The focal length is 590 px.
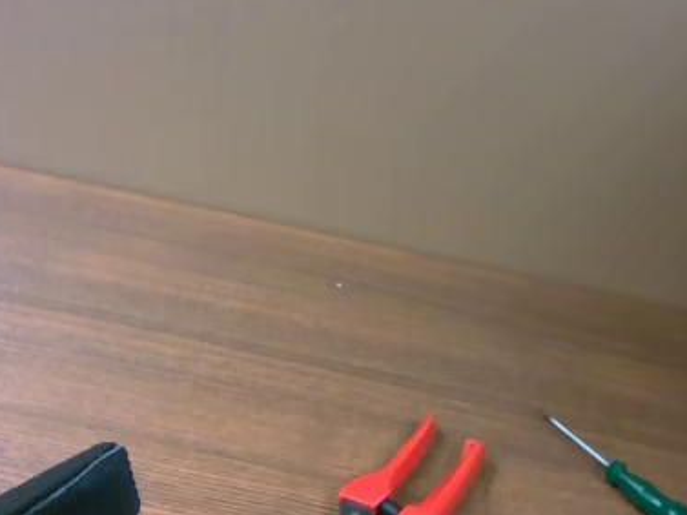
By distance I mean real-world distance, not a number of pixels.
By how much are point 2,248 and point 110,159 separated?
0.566 ft

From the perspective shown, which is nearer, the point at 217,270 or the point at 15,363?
the point at 15,363

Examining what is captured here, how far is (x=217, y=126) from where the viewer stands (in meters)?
0.618

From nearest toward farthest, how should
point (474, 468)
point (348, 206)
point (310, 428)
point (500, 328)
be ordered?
point (474, 468) → point (310, 428) → point (500, 328) → point (348, 206)

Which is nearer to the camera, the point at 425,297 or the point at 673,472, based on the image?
the point at 673,472

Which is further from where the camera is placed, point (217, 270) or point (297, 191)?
point (297, 191)

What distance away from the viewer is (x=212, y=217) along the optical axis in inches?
24.86

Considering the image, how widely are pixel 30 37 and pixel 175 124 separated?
0.506 feet

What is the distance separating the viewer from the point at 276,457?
0.347m

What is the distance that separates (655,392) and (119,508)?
47.2 centimetres

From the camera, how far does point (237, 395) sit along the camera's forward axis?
1.280 ft

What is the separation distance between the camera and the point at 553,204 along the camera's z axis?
0.593 meters

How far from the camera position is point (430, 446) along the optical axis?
1.214 ft

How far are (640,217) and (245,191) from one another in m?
0.416

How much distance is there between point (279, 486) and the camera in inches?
12.93

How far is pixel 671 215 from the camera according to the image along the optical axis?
0.576 m

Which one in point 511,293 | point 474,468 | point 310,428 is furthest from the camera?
point 511,293

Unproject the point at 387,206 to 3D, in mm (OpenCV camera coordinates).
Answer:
(48, -54, 624)

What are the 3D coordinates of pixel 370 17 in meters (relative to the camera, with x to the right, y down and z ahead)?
(0.027, -0.222, 0.547)

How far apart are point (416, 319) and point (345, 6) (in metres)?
0.294

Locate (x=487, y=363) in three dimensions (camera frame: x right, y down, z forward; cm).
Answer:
(11.6, 8.5, 46.4)

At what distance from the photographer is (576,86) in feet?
1.774

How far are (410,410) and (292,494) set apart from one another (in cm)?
10.7
